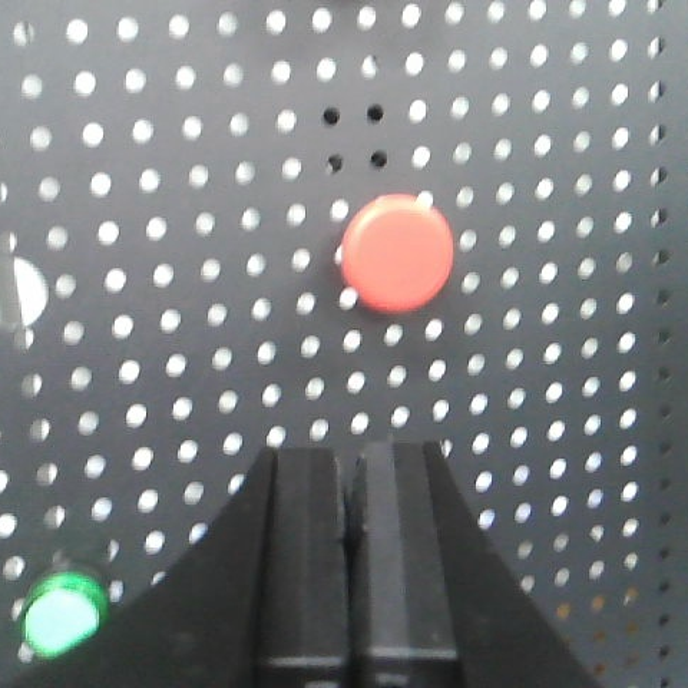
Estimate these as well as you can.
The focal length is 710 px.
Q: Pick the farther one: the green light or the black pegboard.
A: My answer is the black pegboard.
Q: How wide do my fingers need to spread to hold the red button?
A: roughly 40 mm
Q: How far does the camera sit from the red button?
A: Roughly 244 mm.
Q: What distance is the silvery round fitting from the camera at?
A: Its depth is about 235 mm.
